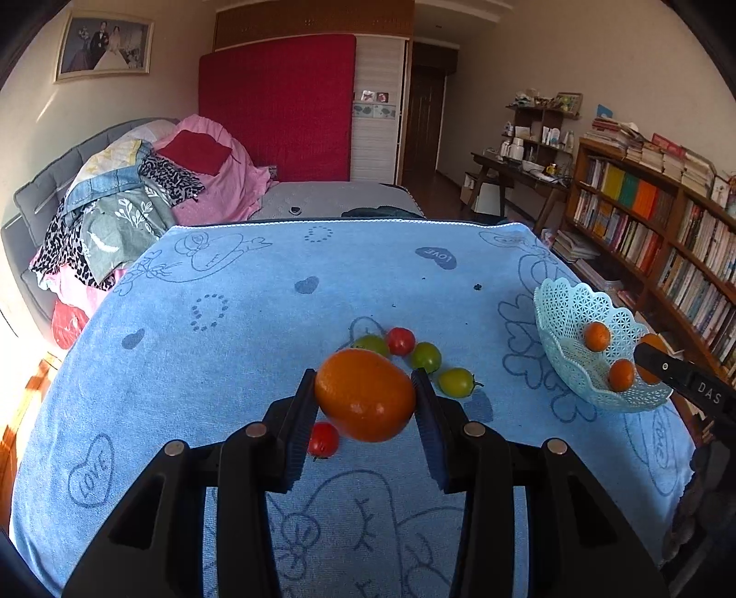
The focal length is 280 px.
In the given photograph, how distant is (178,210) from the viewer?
0.90 m

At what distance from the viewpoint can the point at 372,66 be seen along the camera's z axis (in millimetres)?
2372

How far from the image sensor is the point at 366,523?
0.494 ft

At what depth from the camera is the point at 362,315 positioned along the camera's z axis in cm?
32.3

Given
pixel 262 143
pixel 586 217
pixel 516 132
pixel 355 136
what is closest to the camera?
pixel 586 217

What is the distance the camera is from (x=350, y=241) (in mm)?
473

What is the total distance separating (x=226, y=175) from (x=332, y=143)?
1616 millimetres

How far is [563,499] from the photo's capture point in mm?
41

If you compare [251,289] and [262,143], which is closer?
[251,289]

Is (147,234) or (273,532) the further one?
(147,234)

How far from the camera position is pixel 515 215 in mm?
2338

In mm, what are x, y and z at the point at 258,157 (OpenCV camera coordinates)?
(-1152, -1580, 2618)

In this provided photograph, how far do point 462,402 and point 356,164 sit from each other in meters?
3.27

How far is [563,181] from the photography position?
1454 mm

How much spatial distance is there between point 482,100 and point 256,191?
3.21m

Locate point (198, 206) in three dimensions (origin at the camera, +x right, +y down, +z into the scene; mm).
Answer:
(-719, -420, 1018)

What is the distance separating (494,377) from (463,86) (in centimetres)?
489.2
